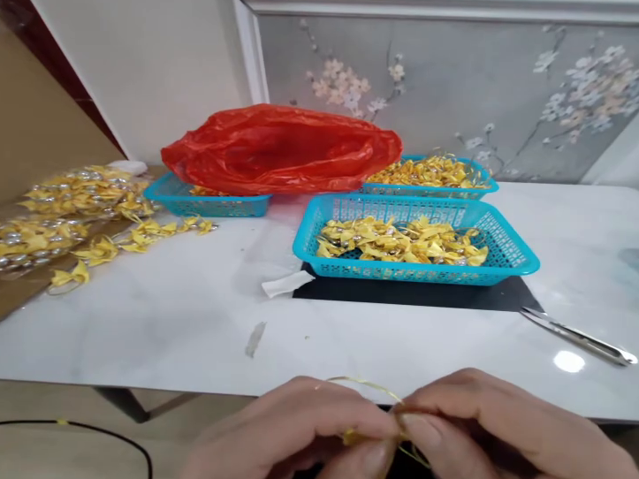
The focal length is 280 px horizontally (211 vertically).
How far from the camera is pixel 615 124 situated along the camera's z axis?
53.0 cm

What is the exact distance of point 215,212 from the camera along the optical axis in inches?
19.52

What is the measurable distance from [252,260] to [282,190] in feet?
0.490

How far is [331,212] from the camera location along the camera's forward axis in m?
0.467

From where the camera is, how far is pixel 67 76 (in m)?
0.576

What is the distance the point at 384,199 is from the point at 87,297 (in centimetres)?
43.3

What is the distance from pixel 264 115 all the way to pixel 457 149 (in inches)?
16.34

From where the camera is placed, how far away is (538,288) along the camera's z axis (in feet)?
1.163

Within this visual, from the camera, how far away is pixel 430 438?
107 mm

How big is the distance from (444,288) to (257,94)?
0.573 meters

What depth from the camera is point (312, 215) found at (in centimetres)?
39.6

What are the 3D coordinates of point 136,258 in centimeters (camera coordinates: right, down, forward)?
(-25.1, 3.6, 40.2)

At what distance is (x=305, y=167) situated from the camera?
1.444 ft

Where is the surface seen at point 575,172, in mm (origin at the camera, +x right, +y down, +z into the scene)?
(584, -201, 618)

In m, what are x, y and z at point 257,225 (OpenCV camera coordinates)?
(-0.103, -0.030, 0.481)

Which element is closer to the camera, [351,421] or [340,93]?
[351,421]

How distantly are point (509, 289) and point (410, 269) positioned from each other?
0.139 metres

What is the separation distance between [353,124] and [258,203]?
23.0cm

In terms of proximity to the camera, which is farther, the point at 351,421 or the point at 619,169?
the point at 619,169

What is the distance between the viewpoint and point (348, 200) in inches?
18.31
